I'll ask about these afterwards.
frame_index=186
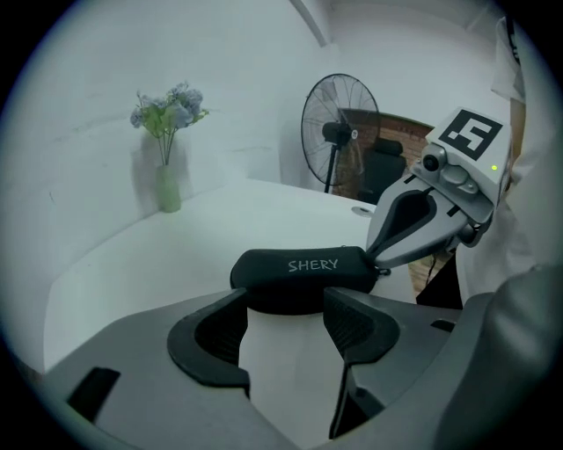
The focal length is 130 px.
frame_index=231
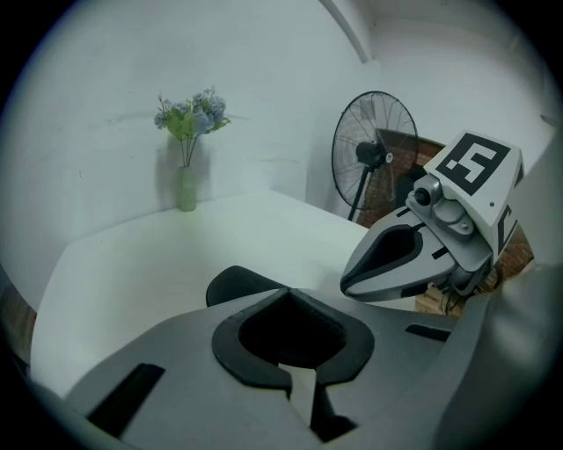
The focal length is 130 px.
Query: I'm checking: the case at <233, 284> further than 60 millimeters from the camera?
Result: Yes.
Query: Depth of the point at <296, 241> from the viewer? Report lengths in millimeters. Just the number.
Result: 287
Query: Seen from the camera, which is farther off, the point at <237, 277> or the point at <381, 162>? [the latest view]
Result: point at <381, 162>
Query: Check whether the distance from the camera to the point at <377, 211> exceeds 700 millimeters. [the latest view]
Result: Yes.
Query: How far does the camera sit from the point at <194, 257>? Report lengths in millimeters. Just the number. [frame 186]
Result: 188
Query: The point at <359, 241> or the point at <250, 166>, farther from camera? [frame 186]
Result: point at <250, 166>
